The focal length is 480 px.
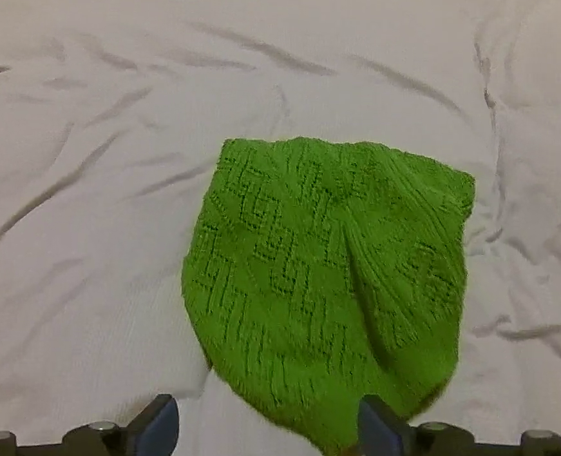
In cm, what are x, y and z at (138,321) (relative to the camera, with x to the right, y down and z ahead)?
(-14.9, 9.5, 48.3)

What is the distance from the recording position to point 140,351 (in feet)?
1.518

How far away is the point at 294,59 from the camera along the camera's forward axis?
2.439 feet

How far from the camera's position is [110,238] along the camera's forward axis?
1.791 feet

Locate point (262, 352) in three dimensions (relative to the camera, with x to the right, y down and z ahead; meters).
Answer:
(-0.017, 0.118, 0.450)

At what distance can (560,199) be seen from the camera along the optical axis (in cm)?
57.5

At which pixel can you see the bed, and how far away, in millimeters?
(85, 264), 521 millimeters

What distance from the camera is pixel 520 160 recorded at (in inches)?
24.99

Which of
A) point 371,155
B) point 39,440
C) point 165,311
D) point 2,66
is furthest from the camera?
point 2,66

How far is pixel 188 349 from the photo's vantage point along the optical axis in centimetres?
46.6

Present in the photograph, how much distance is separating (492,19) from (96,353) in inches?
37.28

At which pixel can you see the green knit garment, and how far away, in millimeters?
[330,277], 510 millimeters

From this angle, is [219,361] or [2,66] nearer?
[219,361]

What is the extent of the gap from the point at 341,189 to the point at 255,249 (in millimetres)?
131

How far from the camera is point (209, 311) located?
0.476 metres

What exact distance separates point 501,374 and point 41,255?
0.538m

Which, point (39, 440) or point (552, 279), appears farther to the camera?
point (552, 279)

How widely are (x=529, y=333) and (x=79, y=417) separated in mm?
489

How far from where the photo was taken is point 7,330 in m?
0.465
